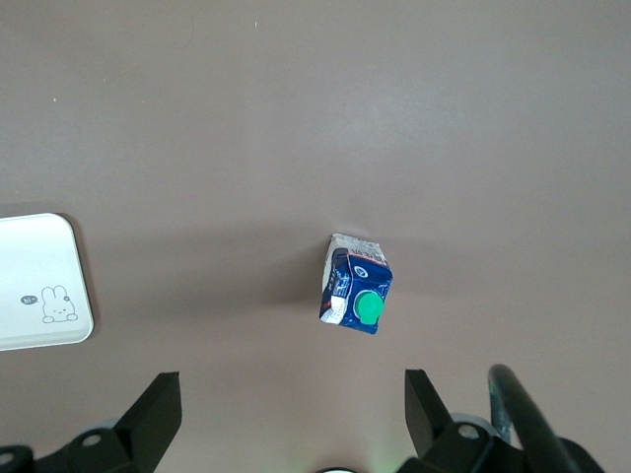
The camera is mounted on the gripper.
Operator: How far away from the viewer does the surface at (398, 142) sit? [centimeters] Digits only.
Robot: 58.3
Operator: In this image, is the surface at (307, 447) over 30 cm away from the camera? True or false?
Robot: True.
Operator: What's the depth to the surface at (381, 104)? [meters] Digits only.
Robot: 0.573
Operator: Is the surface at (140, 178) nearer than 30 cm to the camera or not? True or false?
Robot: False.
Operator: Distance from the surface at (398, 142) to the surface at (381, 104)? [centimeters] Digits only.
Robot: 6.2
